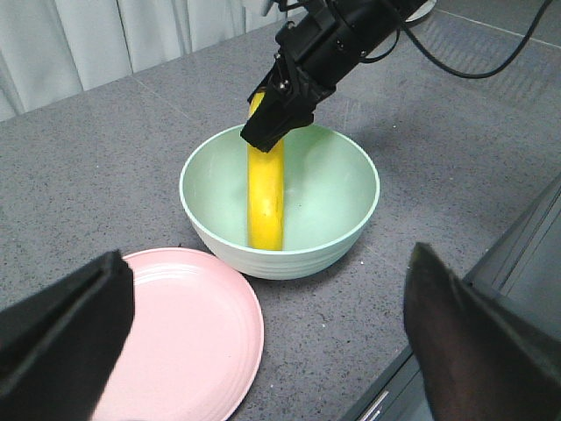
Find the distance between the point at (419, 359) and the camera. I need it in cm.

10.0 centimeters

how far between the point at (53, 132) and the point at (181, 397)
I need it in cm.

45.4 centimeters

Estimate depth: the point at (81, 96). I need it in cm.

71.0 centimeters

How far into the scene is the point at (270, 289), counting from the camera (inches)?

17.3 inches

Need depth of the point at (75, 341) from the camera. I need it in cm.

7.9 centimeters

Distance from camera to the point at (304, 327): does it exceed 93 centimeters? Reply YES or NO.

NO

